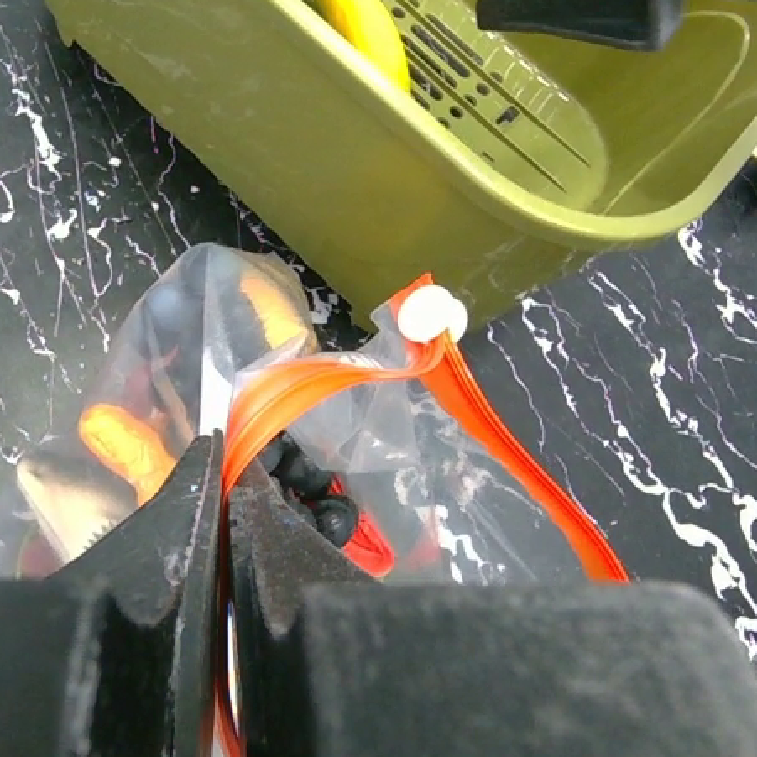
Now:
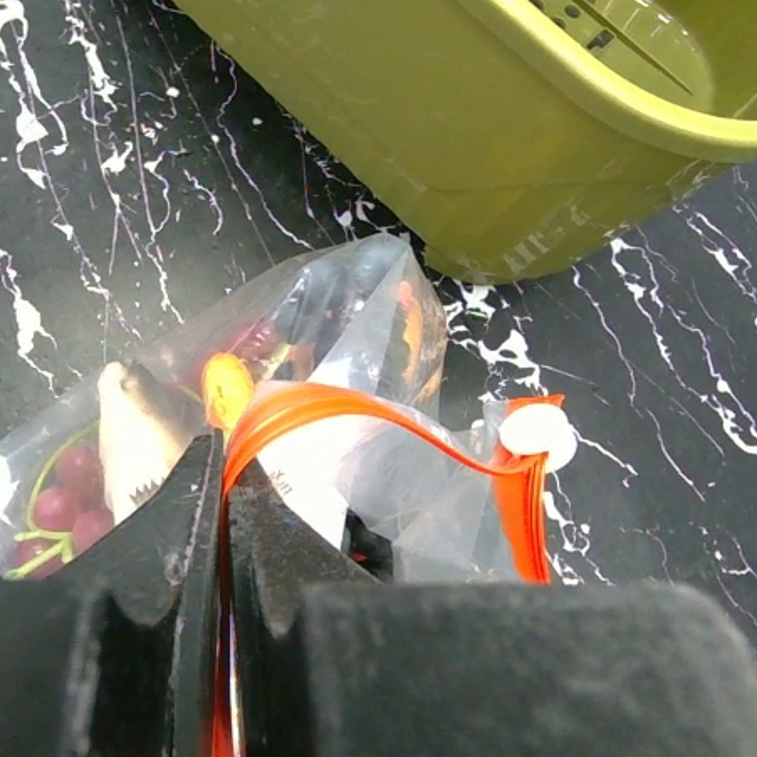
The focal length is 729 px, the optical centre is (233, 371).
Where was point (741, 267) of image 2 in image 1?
[636, 322]
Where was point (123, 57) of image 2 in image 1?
[67, 128]
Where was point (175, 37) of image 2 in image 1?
[117, 109]
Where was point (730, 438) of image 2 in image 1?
[630, 480]
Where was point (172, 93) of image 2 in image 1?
[114, 162]
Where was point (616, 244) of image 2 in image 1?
[527, 302]
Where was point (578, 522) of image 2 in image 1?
[494, 563]
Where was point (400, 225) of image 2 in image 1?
[327, 288]
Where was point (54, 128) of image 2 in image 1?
[1, 196]
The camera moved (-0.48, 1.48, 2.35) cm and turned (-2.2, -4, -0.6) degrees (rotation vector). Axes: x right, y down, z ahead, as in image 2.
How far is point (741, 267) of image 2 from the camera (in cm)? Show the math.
In image 1: (636, 322)
Lens distortion: small
Corrected for the turn = (636, 322) rotated by (2.2, 4, 0.6) degrees = (707, 296)
Disparity in x = 707 - 741 = -34 px
Pixels from centre = 707 - 233 = 474 px
Depth = (focal length * move right - pixels from centre * move ahead) / disparity = (729 * (-0.48) - 474 * 2.35) / (-34) = (-349.92 - 1113.9) / (-34) = -1463.82 / (-34) = 43.1 cm
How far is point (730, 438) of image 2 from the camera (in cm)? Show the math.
In image 1: (630, 480)
Lens distortion: too large to triangulate
Estimated depth ~ 38.6 cm
